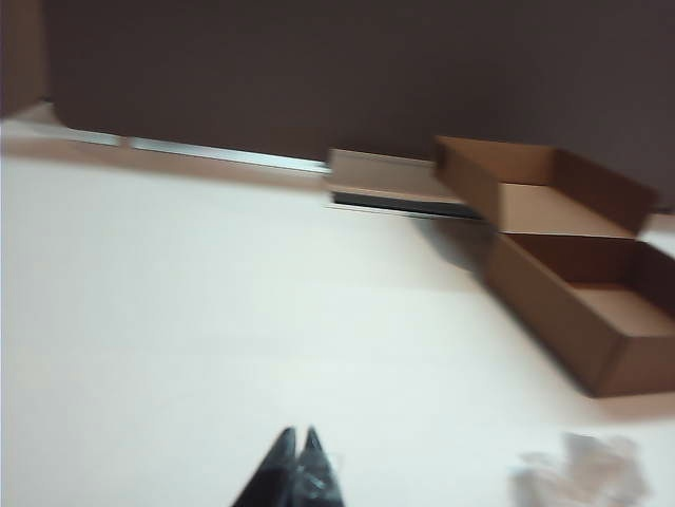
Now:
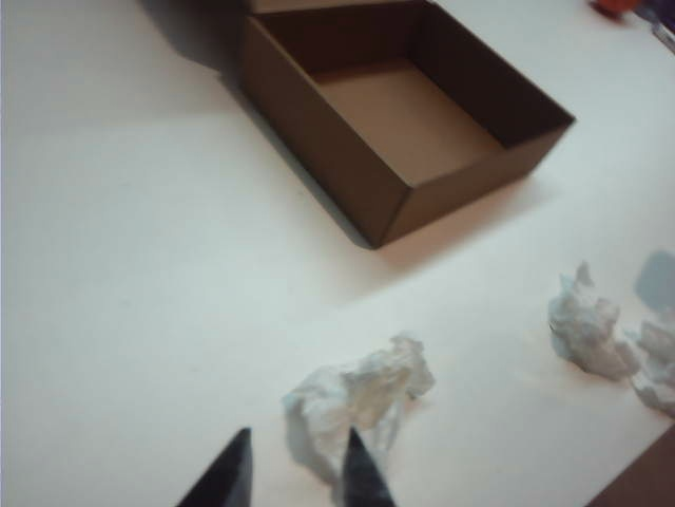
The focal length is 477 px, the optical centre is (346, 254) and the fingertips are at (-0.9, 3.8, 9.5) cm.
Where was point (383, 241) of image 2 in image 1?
[602, 390]
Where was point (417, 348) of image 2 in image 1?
[632, 448]
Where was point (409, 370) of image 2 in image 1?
[623, 461]
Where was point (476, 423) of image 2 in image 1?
out of view
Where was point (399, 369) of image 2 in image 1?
[612, 454]
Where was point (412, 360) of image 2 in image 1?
[626, 454]
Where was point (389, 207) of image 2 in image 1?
[605, 350]
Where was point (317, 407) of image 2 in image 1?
[542, 472]
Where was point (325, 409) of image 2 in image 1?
[548, 473]
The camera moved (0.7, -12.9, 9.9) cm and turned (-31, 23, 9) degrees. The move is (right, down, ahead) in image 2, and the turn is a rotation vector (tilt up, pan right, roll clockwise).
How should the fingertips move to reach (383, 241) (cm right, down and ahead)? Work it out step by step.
Same point in image 1: (602, 390)
Lens distortion: small
Corrected for the turn = (602, 390) rotated by (31, -23, -9) degrees = (384, 99)
Disparity in y = 99 - 241 = -142 px
Pixels from centre = 99 - 254 = -155 px
Depth = (focal length * move down - pixels from centre * move ahead) / disparity = (477 * (-12.9) - (-155) * 9.9) / (-142) = (-6153.3 - (-1534.5)) / (-142) = -4618.8 / (-142) = 32.5 cm
Right of the camera = (x - centre x) * depth / focal length = (383 - 346) * 32.5 / 477 = 2.5 cm
Down from the camera = (y - centre y) * depth / focal length = (241 - 254) * 32.5 / 477 = -0.9 cm
Offset = (right, down, depth) - fingertips = (2.5, -0.9, 32.5) - (-0.9, 3.8, 9.5) = (3.4, -4.7, 23.0) cm
Between the fingers? no
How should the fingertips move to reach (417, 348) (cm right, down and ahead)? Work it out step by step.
Same point in image 1: (632, 448)
Lens distortion: small
Corrected for the turn = (632, 448) rotated by (31, -23, -9) degrees = (407, 145)
Disparity in y = 145 - 348 = -203 px
Pixels from centre = 145 - 254 = -109 px
Depth = (focal length * move down - pixels from centre * move ahead) / disparity = (477 * (-12.9) - (-109) * 9.9) / (-203) = (-6153.3 - (-1079.1)) / (-203) = -5074.2 / (-203) = 25.0 cm
Right of the camera = (x - centre x) * depth / focal length = (417 - 346) * 25.0 / 477 = 3.7 cm
Down from the camera = (y - centre y) * depth / focal length = (348 - 254) * 25.0 / 477 = 4.9 cm
Offset = (right, down, depth) - fingertips = (3.7, 4.9, 25.0) - (-0.9, 3.8, 9.5) = (4.6, 1.1, 15.5) cm
Between the fingers? no
